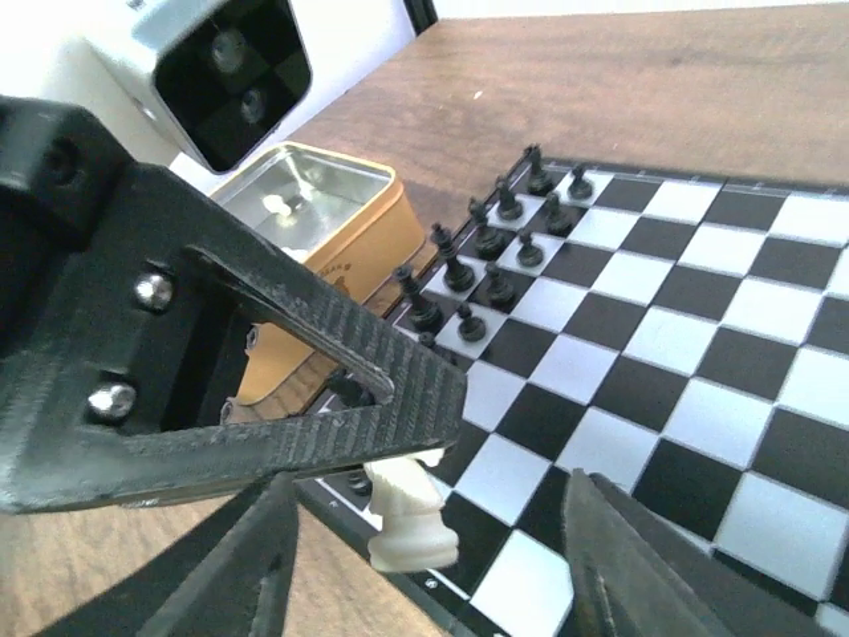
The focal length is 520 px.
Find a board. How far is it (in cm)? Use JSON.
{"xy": [667, 357], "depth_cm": 23.3}
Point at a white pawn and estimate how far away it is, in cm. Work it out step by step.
Pixel: (414, 543)
Endpoints: (399, 458), (418, 571)
Size in pixels = sqrt((418 - 399)**2 + (571 - 458)**2) = 115 px
Real size ~ 2.1 cm
Depth = focal length * real size / size in pixels = 520 * 2.1 / 115 = 9.5 cm
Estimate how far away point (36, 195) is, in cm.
8.3
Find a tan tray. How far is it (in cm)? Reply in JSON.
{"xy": [337, 211], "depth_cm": 45.2}
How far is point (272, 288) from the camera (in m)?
0.101
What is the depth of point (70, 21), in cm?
11.8
